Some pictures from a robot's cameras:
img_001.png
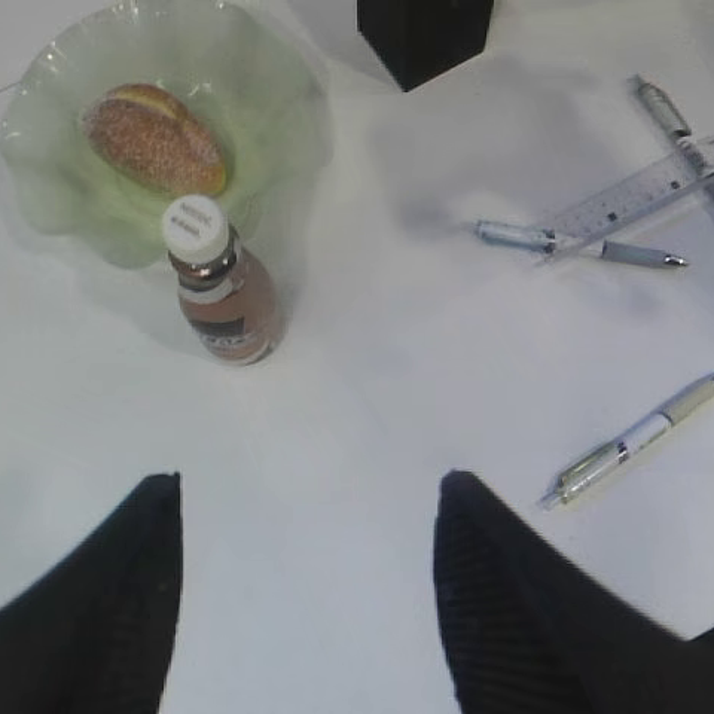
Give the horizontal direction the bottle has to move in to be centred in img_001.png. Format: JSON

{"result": "right"}

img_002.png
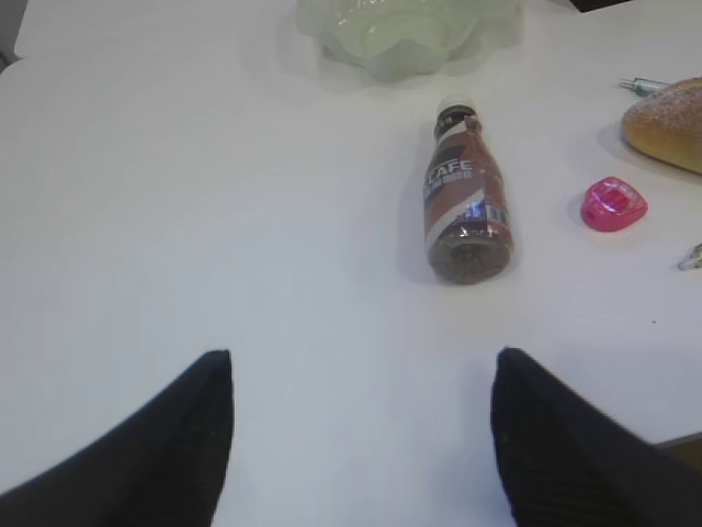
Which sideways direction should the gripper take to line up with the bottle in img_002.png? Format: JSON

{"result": "right"}

